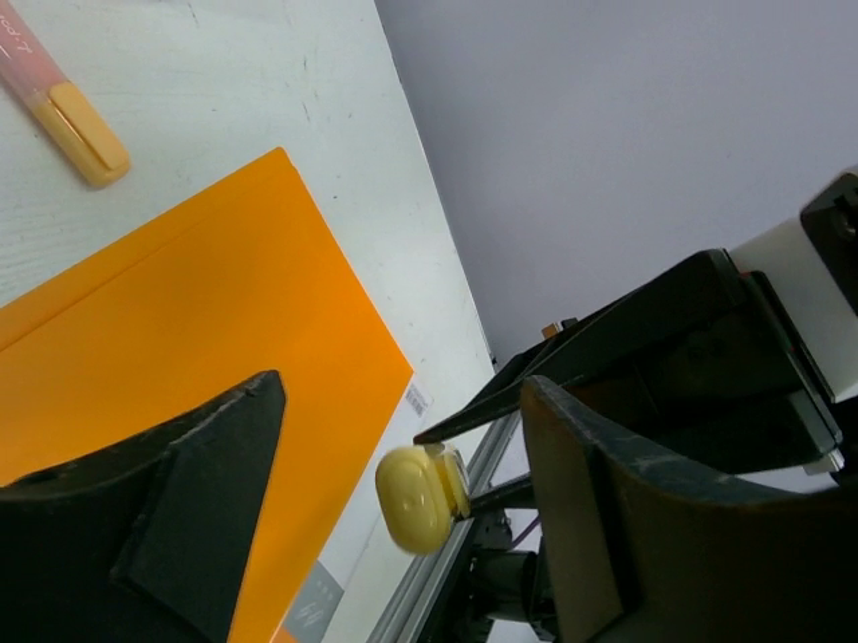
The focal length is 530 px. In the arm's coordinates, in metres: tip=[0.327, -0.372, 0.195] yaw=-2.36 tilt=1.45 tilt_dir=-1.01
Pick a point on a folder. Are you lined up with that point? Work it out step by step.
Folder: at (236, 287)
Going straight down, the gripper lands at: (75, 446)
Offset right in the image ≈ 0.065 m
Offset up in the image ≈ 0.108 m
Image right, in the arm's axes = (cos(yaw), sin(yaw)) = (cos(-2.36), sin(-2.36)) = (-0.710, -0.704)
Image up, in the arm's axes = (-sin(yaw), cos(yaw)) = (0.704, -0.710)
Move = offset right × image right + offset up × image up = 0.065 × (-0.710, -0.704) + 0.108 × (0.704, -0.710) = (0.030, -0.122) m
Target = tip + move = (0.327, -0.372) + (0.030, -0.122) = (0.357, -0.494) m
Length of the move = √(0.030² + (-0.122)²) = 0.126 m
Lined up (within 0.02 m)? 0.126 ≥ 0.02, so no
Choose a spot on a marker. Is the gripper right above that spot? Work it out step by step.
Marker: at (31, 73)
Going straight down, the gripper lands at: (75, 446)
Offset right in the image ≈ -0.068 m
Offset up in the image ≈ 0.149 m
Image right, in the arm's axes = (cos(yaw), sin(yaw)) = (cos(-2.36), sin(-2.36)) = (-0.710, -0.704)
Image up, in the arm's axes = (-sin(yaw), cos(yaw)) = (0.704, -0.710)
Move = offset right × image right + offset up × image up = -0.068 × (-0.710, -0.704) + 0.149 × (0.704, -0.710) = (0.153, -0.058) m
Target = tip + move = (0.327, -0.372) + (0.153, -0.058) = (0.480, -0.430) m
Length of the move = √(0.153² + (-0.058)²) = 0.164 m
Lined up (within 0.02 m)? 0.164 ≥ 0.02, so no
